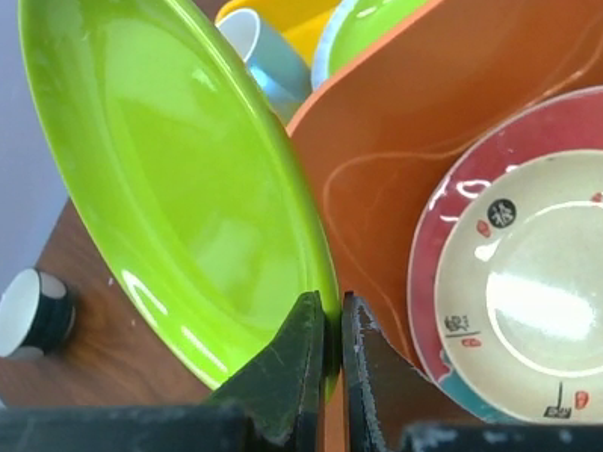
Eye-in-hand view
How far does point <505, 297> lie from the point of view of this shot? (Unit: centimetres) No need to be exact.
34 centimetres
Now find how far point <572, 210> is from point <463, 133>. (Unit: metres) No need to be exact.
0.09 metres
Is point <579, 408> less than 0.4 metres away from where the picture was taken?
yes
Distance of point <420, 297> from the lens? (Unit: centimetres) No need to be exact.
37 centimetres
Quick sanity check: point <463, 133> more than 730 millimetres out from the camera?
no
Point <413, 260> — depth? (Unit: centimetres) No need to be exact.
38 centimetres
